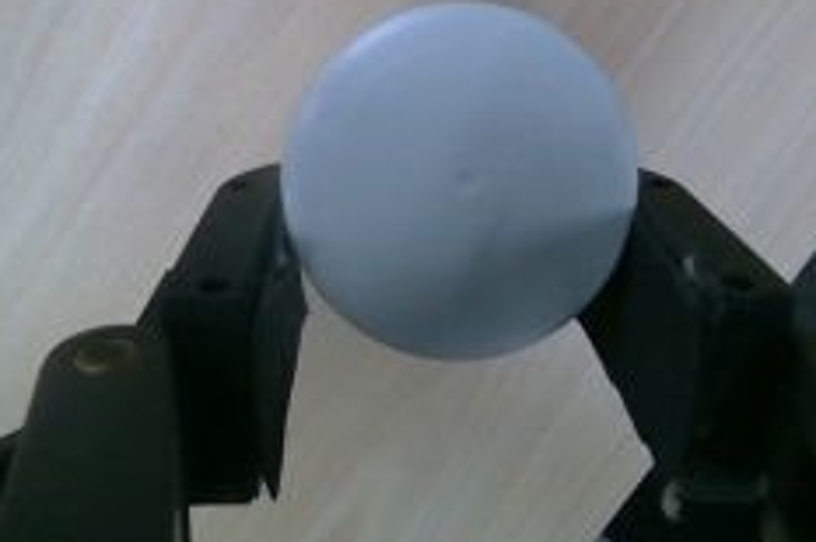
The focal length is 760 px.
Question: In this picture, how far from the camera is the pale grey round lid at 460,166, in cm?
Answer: Maybe 8.4 cm.

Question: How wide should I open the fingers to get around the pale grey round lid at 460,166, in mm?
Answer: 40 mm wide.

